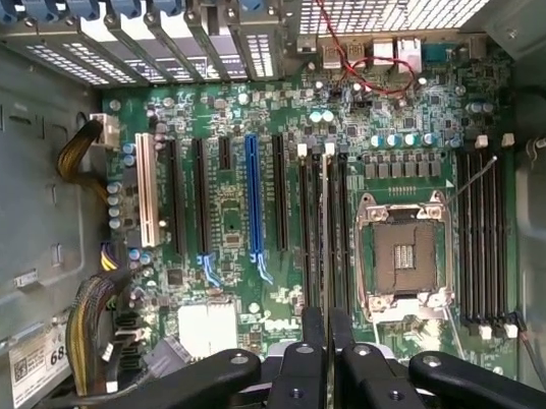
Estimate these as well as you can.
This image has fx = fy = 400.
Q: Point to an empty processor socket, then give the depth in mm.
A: (406,252), 312 mm
